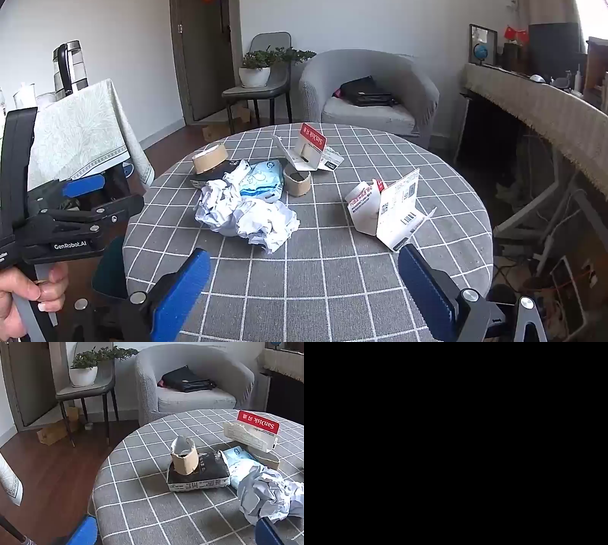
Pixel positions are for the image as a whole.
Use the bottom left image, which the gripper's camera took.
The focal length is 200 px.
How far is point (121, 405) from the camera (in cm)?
170.8
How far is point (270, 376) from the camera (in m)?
1.371
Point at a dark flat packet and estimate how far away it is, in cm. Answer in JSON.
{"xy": [199, 475], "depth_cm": 22.4}
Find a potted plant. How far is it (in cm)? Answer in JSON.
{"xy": [85, 369], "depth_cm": 120.3}
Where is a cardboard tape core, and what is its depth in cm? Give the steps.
Location: (184, 459)
Opposite edges: (171, 459), (196, 450)
Size in the image = sqrt((196 - 171)**2 + (459 - 450)**2) = 27 px
Actual size ~ 3.0 cm
Distance = focal length * actual size / size in the image = 200 * 3.0 / 27 = 22.2 cm
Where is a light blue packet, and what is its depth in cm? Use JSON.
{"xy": [237, 464], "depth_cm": 25.4}
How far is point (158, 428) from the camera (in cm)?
39.0
